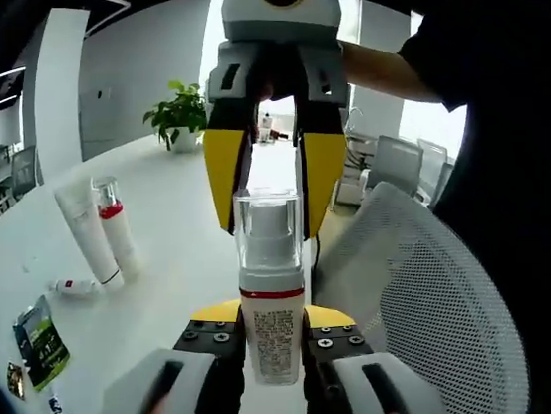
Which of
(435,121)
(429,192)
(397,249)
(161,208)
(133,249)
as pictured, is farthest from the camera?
(435,121)

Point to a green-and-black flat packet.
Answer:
[40, 341]

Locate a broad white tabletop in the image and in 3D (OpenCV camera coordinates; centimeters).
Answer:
(165, 206), at (-27.9, -0.3, 48.5)

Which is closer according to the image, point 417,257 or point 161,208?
point 417,257

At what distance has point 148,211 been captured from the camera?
450 mm

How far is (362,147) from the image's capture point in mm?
1888

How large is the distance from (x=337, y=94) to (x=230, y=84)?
2.37 inches

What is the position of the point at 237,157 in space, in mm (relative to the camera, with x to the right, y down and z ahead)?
(-17, -22, 92)

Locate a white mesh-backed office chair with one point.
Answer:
(427, 300)

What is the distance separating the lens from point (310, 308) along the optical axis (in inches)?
3.80

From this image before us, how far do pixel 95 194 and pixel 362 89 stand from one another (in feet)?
7.667

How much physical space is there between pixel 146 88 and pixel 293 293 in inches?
120.04

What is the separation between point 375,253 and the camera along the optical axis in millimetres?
253

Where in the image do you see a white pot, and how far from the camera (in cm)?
(186, 142), 89.6 cm

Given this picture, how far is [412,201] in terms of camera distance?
22.6 cm

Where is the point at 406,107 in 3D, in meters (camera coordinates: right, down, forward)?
(1.477, -1.133, 1.854)

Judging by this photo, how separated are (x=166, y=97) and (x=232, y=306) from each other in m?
2.841

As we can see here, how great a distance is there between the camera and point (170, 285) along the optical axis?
0.930ft

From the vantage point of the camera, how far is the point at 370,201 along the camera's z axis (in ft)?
0.944

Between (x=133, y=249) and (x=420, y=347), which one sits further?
(x=133, y=249)

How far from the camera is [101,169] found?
68.0 centimetres
